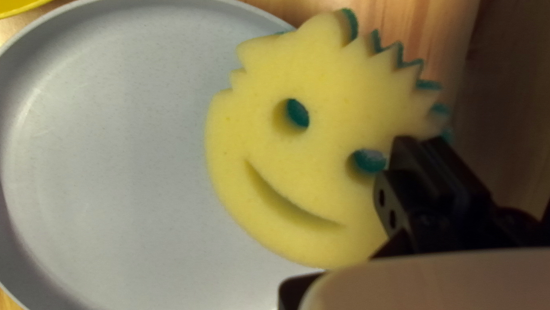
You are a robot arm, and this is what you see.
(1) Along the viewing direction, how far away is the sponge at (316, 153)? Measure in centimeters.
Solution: about 16 centimetres
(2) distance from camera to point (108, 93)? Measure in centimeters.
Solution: about 23 centimetres
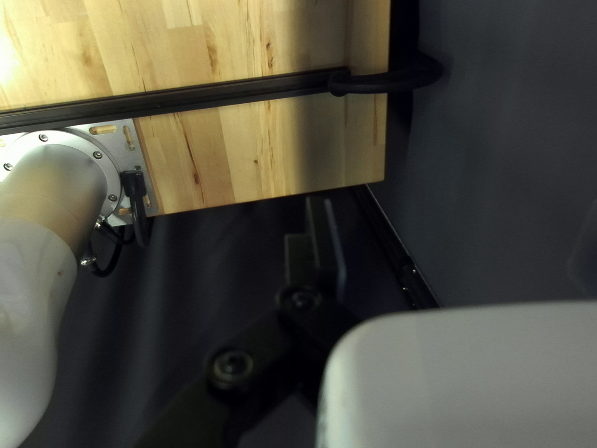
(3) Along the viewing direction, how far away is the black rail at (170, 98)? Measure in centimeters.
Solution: about 46 centimetres
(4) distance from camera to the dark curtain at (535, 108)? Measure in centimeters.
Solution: about 38 centimetres
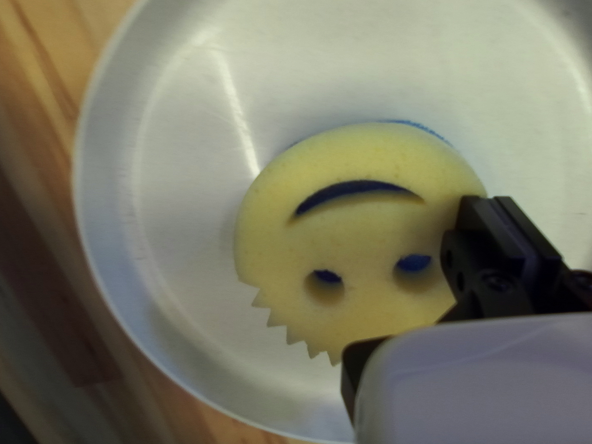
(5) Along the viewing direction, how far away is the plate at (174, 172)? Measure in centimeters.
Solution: about 21 centimetres
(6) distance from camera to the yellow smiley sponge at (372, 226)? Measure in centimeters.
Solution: about 16 centimetres
